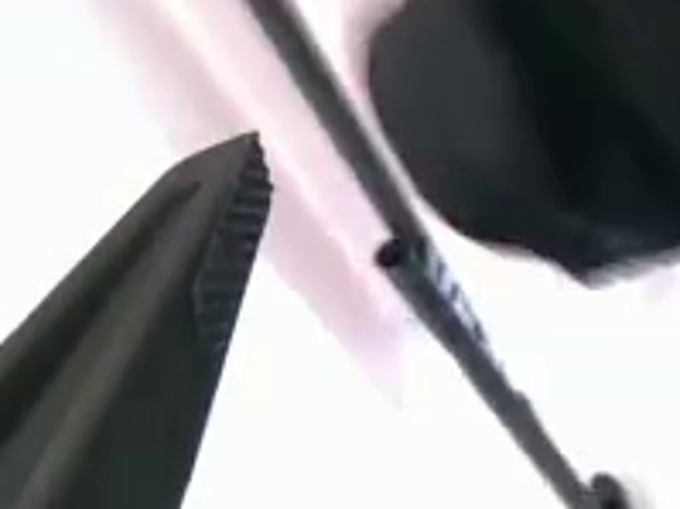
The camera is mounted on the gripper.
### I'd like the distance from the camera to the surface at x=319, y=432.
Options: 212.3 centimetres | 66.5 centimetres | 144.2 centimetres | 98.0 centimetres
144.2 centimetres

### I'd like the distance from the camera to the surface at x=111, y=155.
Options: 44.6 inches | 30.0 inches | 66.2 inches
44.6 inches

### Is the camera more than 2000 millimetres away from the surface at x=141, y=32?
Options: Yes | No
No

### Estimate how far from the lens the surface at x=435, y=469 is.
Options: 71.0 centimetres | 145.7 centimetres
145.7 centimetres

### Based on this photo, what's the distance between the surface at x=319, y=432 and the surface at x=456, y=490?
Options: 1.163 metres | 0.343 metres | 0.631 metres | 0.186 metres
0.186 metres

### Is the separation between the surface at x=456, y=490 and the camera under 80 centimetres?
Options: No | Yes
No

